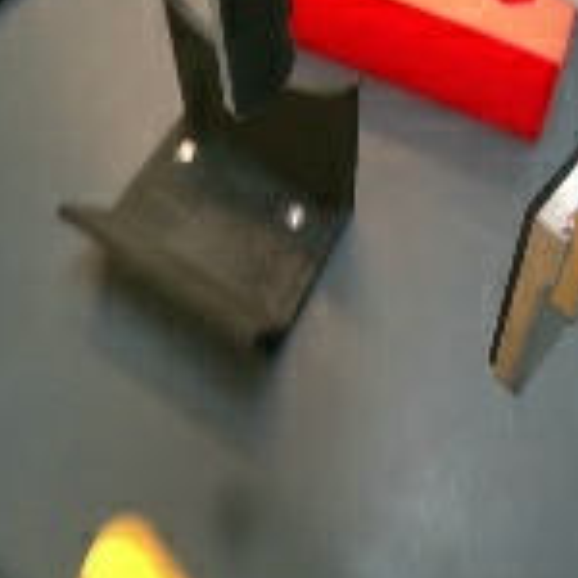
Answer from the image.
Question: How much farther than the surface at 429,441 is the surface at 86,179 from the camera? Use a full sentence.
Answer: Along the depth axis, the surface at 86,179 lies beyond the surface at 429,441 by 84 millimetres.

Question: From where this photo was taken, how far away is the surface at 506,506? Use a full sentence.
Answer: The z-distance from the camera to the surface at 506,506 is 275 millimetres.

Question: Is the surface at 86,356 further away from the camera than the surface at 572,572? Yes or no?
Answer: yes

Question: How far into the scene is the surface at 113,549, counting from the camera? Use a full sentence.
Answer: The distance between the lens and the surface at 113,549 is 128 millimetres.

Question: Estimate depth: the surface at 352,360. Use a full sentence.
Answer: Looking through the camera, the surface at 352,360 is about 314 millimetres away.

